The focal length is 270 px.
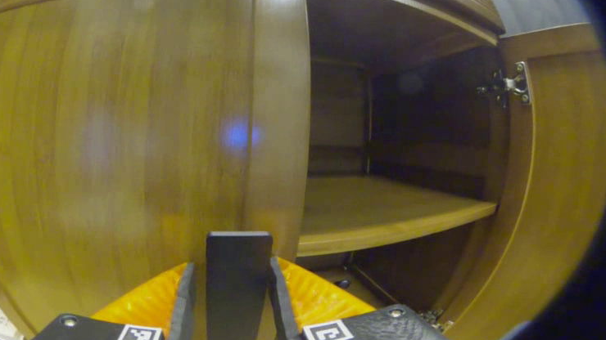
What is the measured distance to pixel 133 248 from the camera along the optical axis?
0.445ft

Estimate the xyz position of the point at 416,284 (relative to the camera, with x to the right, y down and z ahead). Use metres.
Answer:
(0.227, 0.239, 0.411)

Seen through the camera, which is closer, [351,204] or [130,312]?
[130,312]

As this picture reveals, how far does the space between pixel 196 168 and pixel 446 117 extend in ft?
1.272

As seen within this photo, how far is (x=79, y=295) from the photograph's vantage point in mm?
128

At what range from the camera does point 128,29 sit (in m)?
0.107

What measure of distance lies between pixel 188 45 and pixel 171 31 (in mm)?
16

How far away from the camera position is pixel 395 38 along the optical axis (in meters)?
0.290

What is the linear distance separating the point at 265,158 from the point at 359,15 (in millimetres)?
210

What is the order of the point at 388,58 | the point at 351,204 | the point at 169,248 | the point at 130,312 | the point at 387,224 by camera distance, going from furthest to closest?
1. the point at 388,58
2. the point at 351,204
3. the point at 387,224
4. the point at 169,248
5. the point at 130,312

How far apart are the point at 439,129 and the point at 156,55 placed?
1.368 ft

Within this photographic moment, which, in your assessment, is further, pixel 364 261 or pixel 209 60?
pixel 364 261

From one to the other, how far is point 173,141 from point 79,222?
0.092m

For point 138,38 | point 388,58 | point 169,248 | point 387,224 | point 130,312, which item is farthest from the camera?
point 388,58

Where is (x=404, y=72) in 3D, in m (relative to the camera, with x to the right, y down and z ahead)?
(0.212, -0.202, 0.456)

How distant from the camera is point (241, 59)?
13.5 centimetres

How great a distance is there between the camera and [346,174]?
1.926 ft

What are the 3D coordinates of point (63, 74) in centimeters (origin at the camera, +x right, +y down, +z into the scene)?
(-14.1, -6.4, 9.7)

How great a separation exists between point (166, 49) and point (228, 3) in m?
0.052

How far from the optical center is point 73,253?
12.1 centimetres

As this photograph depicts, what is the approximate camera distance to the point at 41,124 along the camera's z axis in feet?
0.321

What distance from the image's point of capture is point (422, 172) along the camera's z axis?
1.443 feet

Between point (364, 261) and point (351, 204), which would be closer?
point (351, 204)
